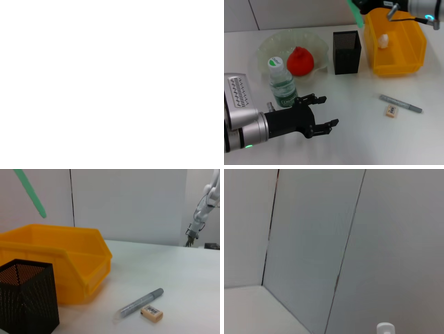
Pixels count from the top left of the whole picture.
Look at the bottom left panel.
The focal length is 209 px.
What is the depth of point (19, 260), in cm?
34.4
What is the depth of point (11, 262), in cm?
33.7
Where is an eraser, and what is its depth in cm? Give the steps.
Position in the image: (151, 313)
Edge pixels: (142, 308), (160, 319)
Apparent size = sqrt((160 - 142)**2 + (319 - 308)**2) = 21 px
Physical size ~ 3.6 cm
Distance = focal length * physical size / apparent size = 209 * 3.6 / 21 = 35.8 cm
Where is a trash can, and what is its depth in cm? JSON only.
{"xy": [61, 268], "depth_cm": 37.3}
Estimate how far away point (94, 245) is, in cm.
48.1
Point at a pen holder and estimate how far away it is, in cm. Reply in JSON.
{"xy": [25, 299], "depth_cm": 27.3}
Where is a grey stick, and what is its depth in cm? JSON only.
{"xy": [141, 301], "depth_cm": 39.9}
